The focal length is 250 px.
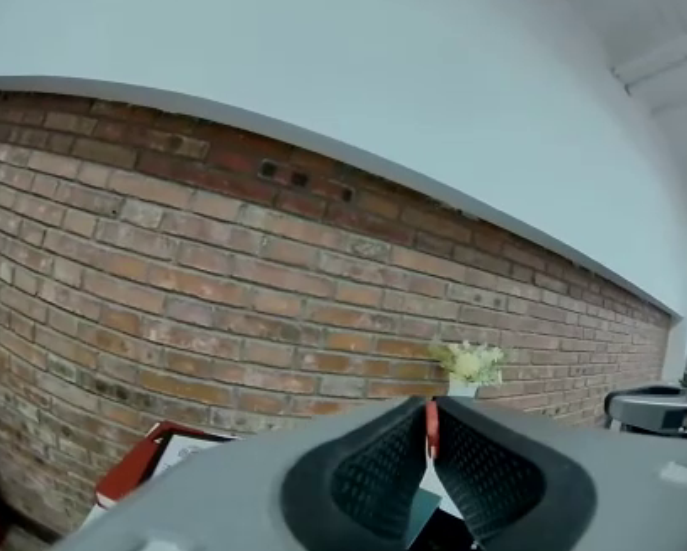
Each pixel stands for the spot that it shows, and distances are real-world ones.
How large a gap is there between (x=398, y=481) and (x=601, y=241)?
1.127 metres

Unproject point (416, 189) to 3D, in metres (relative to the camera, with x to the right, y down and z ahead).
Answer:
(0.174, -0.216, 0.595)

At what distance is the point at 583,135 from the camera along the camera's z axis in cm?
62.3

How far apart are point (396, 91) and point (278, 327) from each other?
1.960 ft

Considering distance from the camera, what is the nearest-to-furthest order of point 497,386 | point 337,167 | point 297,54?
point 297,54 < point 337,167 < point 497,386

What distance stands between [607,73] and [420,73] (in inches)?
56.80

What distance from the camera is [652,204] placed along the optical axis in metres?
0.757

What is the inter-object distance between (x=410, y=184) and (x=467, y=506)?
61.2 cm

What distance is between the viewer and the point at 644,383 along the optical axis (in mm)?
972

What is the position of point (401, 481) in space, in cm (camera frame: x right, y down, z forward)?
(1.6, 7.4, 7.5)

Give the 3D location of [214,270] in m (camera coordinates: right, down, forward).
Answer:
(-0.289, -0.011, 0.578)

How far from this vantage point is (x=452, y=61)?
1.700 feet

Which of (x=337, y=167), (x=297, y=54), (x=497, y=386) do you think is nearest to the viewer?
(x=297, y=54)

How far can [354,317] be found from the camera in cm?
62.8

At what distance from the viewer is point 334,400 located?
0.616 m

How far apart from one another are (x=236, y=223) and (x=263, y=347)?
28.5 cm

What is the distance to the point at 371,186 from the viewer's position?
2.084 feet

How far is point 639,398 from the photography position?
0.117m

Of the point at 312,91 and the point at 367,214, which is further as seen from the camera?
the point at 367,214

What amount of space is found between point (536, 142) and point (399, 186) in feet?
1.521

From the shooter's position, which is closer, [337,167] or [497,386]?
[337,167]

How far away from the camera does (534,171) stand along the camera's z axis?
1.866 ft
